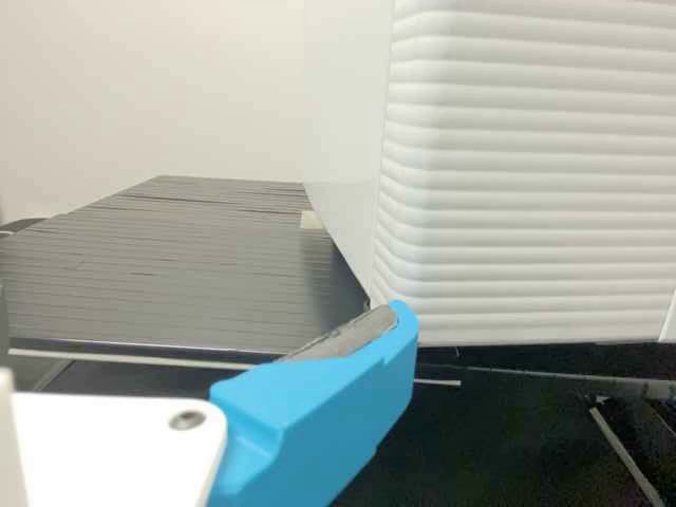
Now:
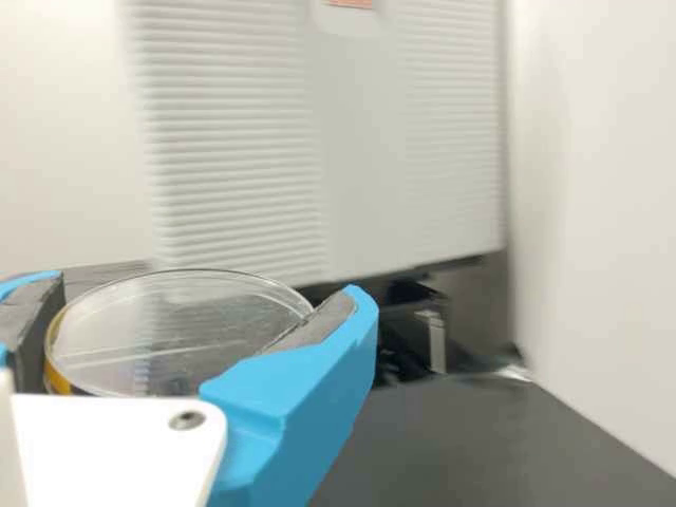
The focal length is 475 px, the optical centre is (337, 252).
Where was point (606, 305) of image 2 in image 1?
out of view
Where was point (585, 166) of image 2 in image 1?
out of view
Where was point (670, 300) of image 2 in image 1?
out of view
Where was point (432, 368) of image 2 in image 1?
out of view
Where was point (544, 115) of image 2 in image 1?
out of view
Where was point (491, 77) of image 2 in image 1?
out of view
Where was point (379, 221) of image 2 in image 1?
out of view
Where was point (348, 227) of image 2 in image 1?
out of view
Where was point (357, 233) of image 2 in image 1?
out of view
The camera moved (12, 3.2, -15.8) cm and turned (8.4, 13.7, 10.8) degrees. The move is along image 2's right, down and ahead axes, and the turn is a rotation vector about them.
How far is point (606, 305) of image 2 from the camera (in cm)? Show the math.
Same point in image 1: out of view, so can't triangulate
Estimated depth ≈ 36.4 cm
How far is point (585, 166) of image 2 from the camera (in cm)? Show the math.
Same point in image 1: out of view, so can't triangulate
Estimated depth ≈ 36.8 cm
